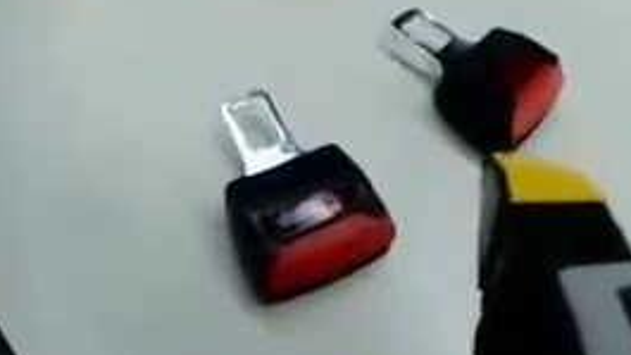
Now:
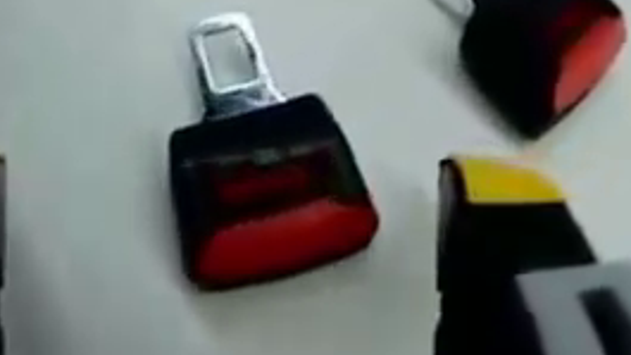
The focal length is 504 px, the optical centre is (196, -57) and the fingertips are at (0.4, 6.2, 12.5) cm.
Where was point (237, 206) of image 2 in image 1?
[290, 232]
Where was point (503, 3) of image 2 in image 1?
[465, 63]
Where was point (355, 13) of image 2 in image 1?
[348, 84]
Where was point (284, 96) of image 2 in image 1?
[308, 148]
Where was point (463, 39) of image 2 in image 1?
[435, 94]
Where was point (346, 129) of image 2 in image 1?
[363, 168]
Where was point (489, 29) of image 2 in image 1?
[455, 84]
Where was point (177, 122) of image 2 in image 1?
[226, 177]
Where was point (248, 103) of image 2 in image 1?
[279, 157]
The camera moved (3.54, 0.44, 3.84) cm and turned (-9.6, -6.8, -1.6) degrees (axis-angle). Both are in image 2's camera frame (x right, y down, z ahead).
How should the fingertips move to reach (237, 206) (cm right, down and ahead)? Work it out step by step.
Match in image 1: (290, 232)
Lens distortion: too large to triangulate
Depth by eye ≈ 11.1 cm
Right of the camera ≈ 1.0 cm
Down from the camera ≈ 6.4 cm
From the fingertips = (right, down, depth) − fingertips = (1.0, 6.4, 11.1) − (0.4, 6.2, 12.5) = (0.6, 0.2, -1.4) cm
Between the fingers? yes
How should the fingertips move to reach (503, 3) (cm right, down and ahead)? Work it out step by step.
Match in image 1: (465, 63)
Lens distortion: noticeable, but triangulation still works here
With the camera's turn undone = (465, 63) rotated by (9.6, 6.8, 1.6) degrees = (536, -10)
Shift in x = 536 − 503 = 33 px
Pixels from centre = 536 − 196 = 340 px
Depth = (focal length × move right − pixels from centre × move ahead) ÷ shift = (504 × 3.54 − 340 × 3.84) ÷ 33 = (1784.16 − 1305.6) ÷ 33 = 478.56 ÷ 33 = 14.5 cm
Right of the camera ≈ 10.2 cm
Down from the camera ≈ 2.0 cm
From the fingertips = (right, down, depth) − fingertips = (10.2, 2.0, 14.5) − (0.4, 6.2, 12.5) = (9.8, -4.2, 2.0) cm
Between the fingers? no
